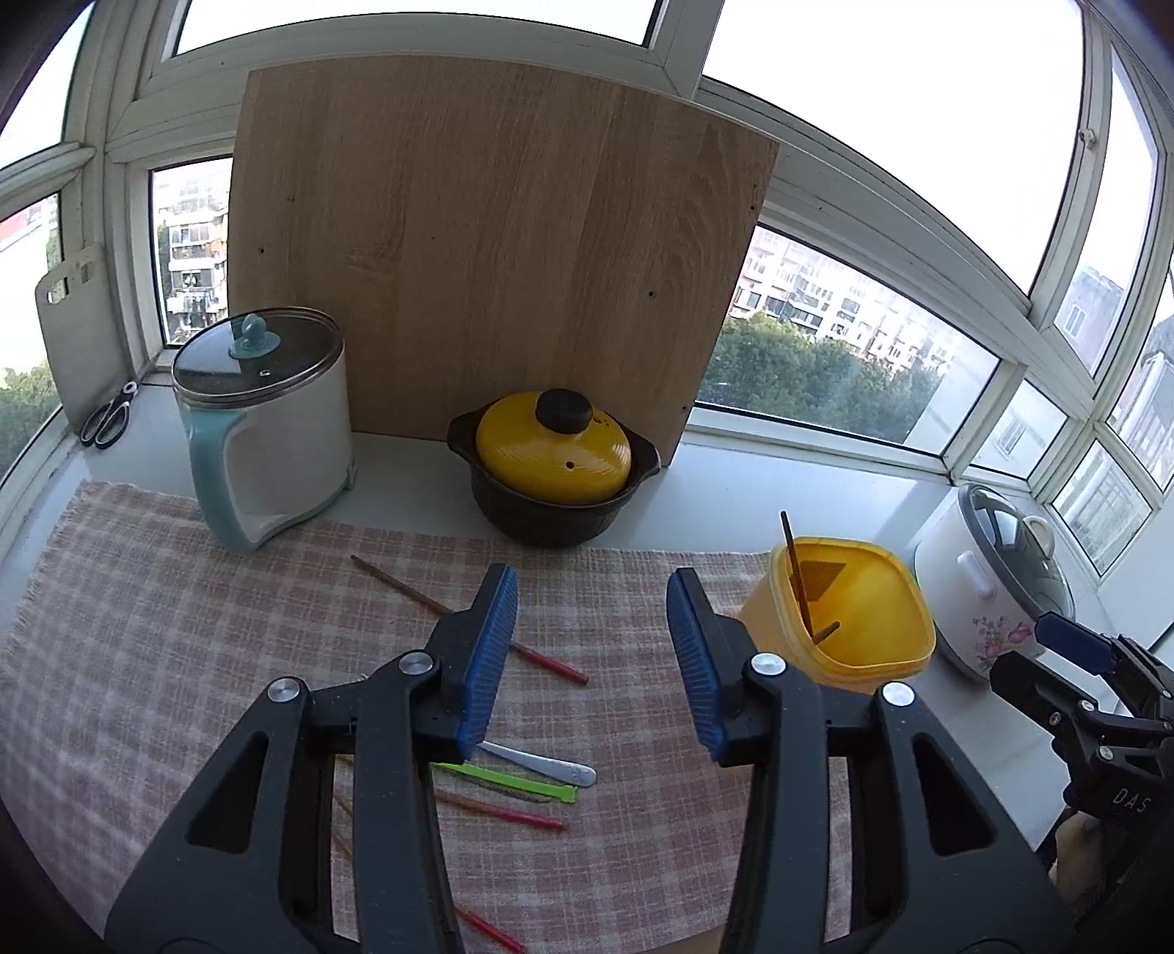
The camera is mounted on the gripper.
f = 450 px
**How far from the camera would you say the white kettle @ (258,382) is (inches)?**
10.6 in

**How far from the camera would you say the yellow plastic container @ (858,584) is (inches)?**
13.1 in

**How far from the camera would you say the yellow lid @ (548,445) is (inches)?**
15.1 in

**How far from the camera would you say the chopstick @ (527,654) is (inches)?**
12.9 in

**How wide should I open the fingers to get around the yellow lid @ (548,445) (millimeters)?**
102 mm

